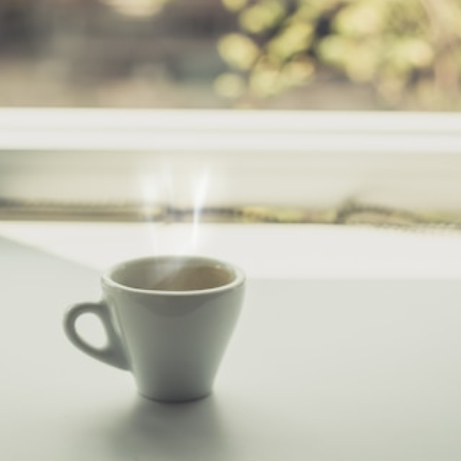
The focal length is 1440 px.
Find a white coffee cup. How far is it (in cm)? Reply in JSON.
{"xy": [165, 322], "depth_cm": 63.8}
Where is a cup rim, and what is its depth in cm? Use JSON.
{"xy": [171, 293], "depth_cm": 63.3}
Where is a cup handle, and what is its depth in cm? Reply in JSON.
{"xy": [90, 350], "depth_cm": 66.4}
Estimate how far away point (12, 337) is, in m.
0.75
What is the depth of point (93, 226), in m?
0.96
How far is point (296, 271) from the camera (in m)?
0.86
